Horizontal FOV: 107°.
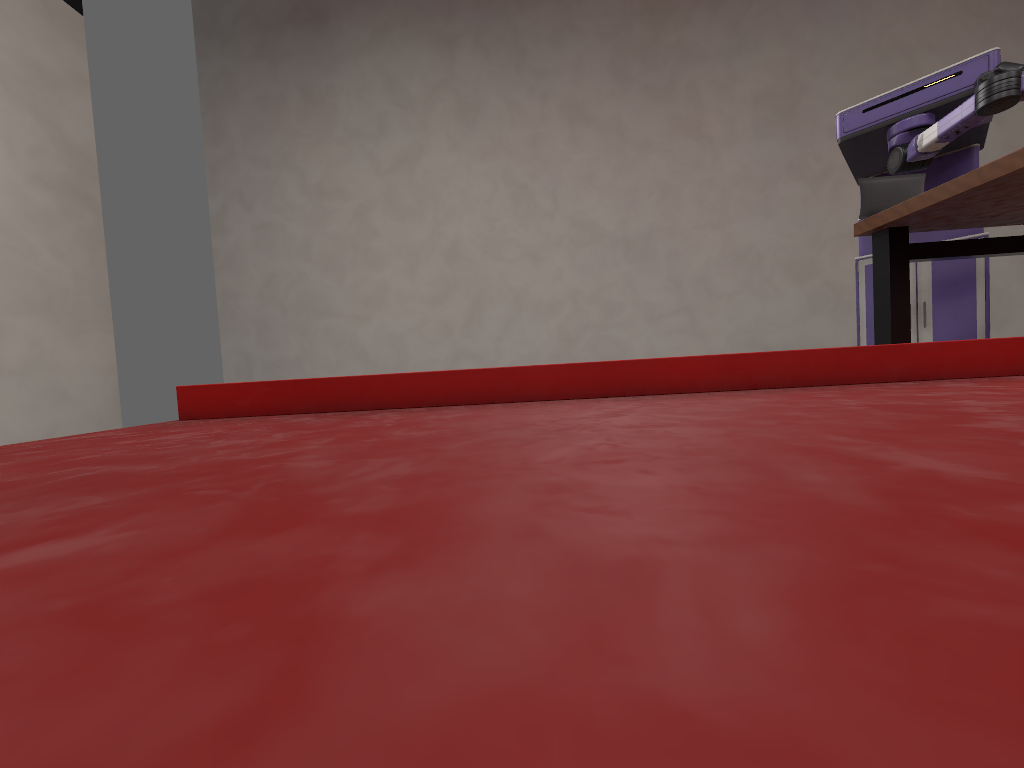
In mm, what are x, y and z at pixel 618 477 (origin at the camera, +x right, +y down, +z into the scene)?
(51, 44, 182)

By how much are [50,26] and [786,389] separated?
4791 mm

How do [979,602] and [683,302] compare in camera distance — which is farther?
[683,302]

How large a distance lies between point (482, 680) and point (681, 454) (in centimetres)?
18.4

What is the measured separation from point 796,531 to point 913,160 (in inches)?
97.74

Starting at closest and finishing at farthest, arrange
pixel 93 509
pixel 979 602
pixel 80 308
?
1. pixel 979 602
2. pixel 93 509
3. pixel 80 308

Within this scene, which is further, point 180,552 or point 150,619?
point 180,552

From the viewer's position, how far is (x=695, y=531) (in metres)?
0.120

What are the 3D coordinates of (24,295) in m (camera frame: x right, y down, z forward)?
(-3.063, -0.556, 2.403)

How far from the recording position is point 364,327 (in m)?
4.281

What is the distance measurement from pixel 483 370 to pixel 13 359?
11.326ft

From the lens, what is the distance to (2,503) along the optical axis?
0.653 ft

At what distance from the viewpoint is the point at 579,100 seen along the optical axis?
406.8 cm

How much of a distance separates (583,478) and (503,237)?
430.8cm

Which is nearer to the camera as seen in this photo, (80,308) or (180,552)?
(180,552)

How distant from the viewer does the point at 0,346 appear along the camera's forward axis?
7.483ft

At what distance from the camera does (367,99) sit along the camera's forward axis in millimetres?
4180

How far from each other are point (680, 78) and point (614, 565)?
5.370 m

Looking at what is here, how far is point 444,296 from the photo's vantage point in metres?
4.222

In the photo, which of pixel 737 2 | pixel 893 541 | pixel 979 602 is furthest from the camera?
pixel 737 2

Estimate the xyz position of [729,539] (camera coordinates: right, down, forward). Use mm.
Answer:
(65, 46, 114)

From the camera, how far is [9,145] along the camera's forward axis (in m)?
2.372

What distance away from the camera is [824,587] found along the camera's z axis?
0.288 feet
